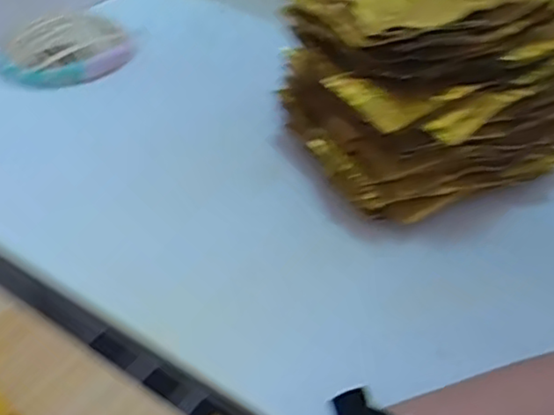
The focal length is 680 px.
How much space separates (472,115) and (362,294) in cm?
22.5

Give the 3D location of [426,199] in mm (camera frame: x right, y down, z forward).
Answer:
(99, -6, 448)

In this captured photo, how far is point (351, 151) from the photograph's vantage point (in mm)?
460

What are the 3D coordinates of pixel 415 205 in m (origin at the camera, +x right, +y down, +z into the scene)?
(0.092, -0.002, 0.447)

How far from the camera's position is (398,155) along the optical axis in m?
0.441

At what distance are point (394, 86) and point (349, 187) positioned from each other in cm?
7.1

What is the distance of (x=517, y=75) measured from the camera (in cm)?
42.7

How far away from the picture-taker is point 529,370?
315 mm

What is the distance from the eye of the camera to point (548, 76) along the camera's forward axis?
437mm

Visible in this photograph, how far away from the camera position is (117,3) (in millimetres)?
711

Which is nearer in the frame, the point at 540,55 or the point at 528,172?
the point at 540,55

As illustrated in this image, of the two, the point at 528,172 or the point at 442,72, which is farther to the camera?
the point at 528,172

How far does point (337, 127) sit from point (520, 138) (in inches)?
4.91

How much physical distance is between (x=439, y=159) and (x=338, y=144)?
7.1 centimetres

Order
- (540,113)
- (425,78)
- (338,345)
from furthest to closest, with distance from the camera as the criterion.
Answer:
(338,345)
(540,113)
(425,78)

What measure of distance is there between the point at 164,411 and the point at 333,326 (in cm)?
27.6

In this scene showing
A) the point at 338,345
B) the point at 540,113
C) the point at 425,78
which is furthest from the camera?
the point at 338,345

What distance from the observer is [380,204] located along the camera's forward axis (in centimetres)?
43.3

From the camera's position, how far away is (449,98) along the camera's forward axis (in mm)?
409

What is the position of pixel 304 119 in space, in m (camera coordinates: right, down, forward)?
(0.020, -0.064, 0.487)

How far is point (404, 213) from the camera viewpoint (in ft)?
1.472

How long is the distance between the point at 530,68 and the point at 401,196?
116mm

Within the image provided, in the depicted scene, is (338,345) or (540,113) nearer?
(540,113)
